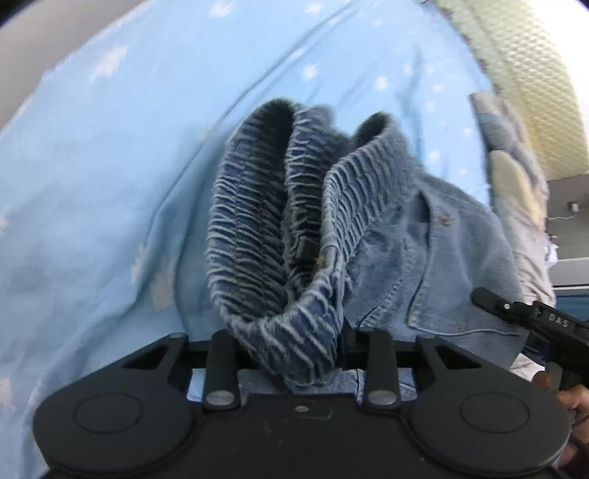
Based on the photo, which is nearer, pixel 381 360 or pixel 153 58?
pixel 381 360

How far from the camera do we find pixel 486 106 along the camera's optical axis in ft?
2.034

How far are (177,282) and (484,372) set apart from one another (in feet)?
0.612

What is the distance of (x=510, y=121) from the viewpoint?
0.812 meters

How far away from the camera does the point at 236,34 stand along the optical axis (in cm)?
21.2

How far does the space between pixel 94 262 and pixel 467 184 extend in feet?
1.951

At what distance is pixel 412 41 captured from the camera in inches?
17.89

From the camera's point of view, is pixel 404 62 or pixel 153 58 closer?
pixel 153 58

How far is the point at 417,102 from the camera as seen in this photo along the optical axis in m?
0.396

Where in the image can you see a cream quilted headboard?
(534,74)

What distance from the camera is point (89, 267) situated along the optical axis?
14.3cm

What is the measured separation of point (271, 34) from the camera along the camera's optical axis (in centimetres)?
23.7

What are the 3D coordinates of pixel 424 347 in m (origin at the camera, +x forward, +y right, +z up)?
(0.085, 0.042, -0.033)

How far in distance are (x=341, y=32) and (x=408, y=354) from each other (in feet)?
1.385

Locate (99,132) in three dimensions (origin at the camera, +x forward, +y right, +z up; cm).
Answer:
(14.6, -15.1, 8.9)

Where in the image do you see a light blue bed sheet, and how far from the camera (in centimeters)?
(122, 155), 15.8 centimeters

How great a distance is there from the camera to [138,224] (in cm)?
16.5

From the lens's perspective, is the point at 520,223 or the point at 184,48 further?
the point at 520,223

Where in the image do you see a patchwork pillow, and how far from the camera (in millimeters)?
(515, 177), 536 millimeters

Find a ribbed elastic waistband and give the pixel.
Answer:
[254,236]

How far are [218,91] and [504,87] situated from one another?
4.980ft
